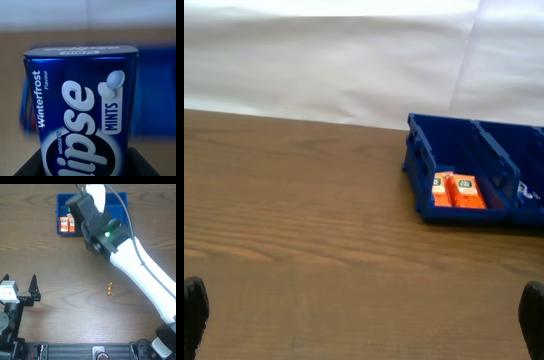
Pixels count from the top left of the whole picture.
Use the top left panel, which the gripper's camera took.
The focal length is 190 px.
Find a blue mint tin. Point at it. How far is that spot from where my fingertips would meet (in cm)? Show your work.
Where the fingertips would meet: pixel (92, 148), depth: about 9.9 cm
Blue mint tin: pixel (84, 123), depth: about 6.6 cm
Forward = object depth - fingertip depth = 6.6 - 9.9 = -3.3 cm
Right of the fingertips: about -0.3 cm
Down from the fingertips: about -1.9 cm
Total distance = sqrt(forward^2 + right^2 + down^2) = sqrt((-3.3)^2 + (-0.3)^2 + (-1.9)^2) = 3.8 cm
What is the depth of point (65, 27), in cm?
47.7
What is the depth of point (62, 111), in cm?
6.5
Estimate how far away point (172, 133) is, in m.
0.358
